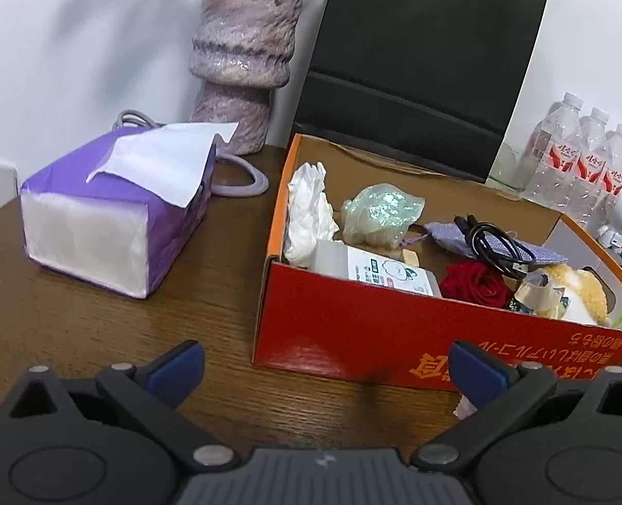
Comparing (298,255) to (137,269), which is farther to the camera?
(298,255)

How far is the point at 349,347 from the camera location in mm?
192

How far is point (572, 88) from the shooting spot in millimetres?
475

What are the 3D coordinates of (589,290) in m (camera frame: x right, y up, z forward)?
(0.245, -0.034, 0.273)

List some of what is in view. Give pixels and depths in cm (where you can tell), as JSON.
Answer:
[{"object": "purple tissue pack", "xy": [119, 212], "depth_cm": 19.3}, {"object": "black cable", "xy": [494, 246]}, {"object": "black paper bag", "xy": [417, 79], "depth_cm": 40.8}]

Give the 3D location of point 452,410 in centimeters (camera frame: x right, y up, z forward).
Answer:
(8.4, -9.5, 20.4)

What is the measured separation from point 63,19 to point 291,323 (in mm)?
688

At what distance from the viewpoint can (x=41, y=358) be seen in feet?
0.542

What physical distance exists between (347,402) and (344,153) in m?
0.247

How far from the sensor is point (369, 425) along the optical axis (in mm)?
187

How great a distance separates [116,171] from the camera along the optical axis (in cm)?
20.3

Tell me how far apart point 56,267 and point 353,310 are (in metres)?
0.195

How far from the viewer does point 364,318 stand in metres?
0.179

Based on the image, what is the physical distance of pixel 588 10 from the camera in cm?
40.0

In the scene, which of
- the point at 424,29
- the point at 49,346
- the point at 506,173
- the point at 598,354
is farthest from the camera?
the point at 506,173

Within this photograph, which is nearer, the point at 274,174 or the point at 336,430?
the point at 336,430

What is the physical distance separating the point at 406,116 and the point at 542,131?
0.260m

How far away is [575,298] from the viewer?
254mm
